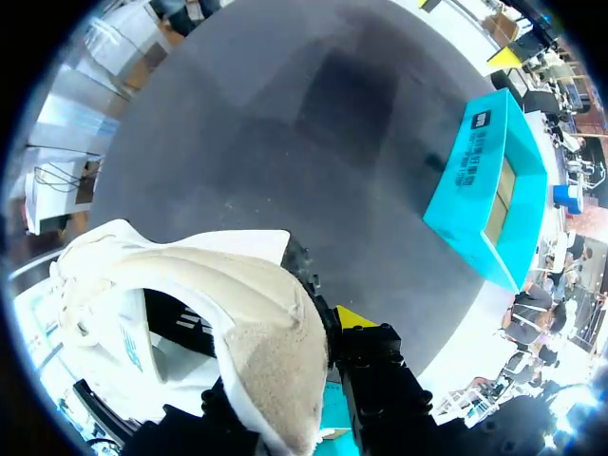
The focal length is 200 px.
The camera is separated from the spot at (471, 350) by 47.8 cm.
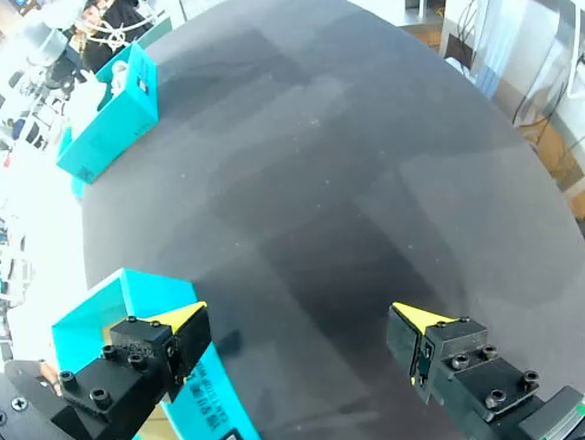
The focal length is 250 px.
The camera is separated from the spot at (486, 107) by 33.3 cm.
